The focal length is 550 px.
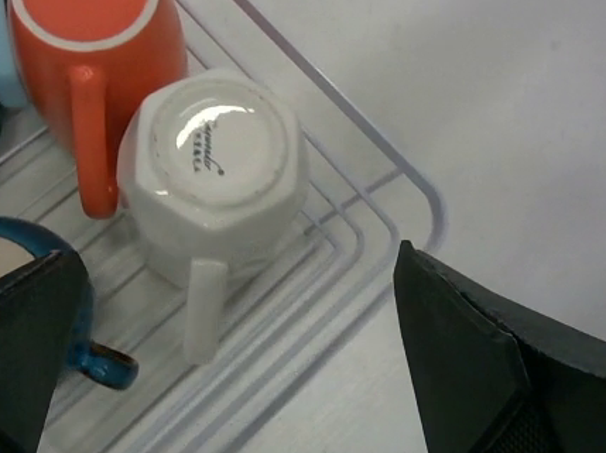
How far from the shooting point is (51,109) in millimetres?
233

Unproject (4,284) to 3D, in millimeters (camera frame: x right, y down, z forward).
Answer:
(-65, 13, 116)

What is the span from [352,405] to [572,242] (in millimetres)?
180

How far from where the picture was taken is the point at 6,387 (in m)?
0.108

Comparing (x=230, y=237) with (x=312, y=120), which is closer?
(x=230, y=237)

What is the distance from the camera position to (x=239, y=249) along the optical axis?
203 millimetres

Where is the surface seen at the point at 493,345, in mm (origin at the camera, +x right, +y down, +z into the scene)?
(29, 18, 88)

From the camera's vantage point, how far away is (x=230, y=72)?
198 millimetres

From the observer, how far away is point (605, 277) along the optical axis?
1.215 ft

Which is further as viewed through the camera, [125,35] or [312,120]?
[312,120]

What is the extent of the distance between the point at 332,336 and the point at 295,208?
140 mm

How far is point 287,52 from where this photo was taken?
1.154ft

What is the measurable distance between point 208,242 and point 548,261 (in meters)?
0.255

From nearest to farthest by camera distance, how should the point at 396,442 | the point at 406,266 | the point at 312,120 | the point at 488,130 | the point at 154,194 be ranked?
the point at 406,266, the point at 154,194, the point at 396,442, the point at 312,120, the point at 488,130

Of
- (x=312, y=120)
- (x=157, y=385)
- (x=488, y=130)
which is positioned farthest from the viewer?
(x=488, y=130)

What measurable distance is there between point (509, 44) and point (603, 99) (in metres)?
0.077

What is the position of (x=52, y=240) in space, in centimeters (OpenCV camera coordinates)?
(-10.9, 0.6, 23.2)

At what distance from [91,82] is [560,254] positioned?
0.304 meters

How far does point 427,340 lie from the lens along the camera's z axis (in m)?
0.125

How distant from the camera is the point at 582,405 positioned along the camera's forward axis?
0.065 meters

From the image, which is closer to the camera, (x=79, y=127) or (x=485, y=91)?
(x=79, y=127)

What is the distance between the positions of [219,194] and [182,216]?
0.015m

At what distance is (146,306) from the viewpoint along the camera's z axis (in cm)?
30.8
